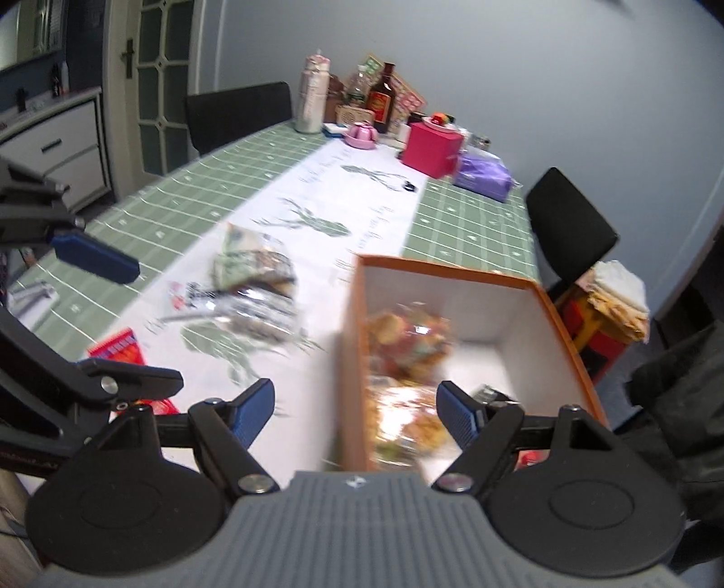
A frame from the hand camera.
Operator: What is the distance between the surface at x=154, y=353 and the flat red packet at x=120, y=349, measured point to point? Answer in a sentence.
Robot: The distance separating the surface at x=154, y=353 and the flat red packet at x=120, y=349 is roughly 4.2 cm.
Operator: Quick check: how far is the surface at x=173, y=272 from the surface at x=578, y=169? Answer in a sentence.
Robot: The surface at x=173, y=272 and the surface at x=578, y=169 are 122.5 cm apart.
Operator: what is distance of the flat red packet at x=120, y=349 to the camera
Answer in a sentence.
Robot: The camera sees the flat red packet at x=120, y=349 at a depth of 30.8 cm.
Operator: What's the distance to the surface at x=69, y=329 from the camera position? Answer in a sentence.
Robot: The surface at x=69, y=329 lies at roughly 31.6 cm from the camera.
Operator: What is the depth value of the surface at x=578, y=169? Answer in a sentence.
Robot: The camera is separated from the surface at x=578, y=169 by 93.3 cm.
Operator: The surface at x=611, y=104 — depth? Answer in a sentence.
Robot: Measured from the camera, the surface at x=611, y=104 is 74.0 cm away.
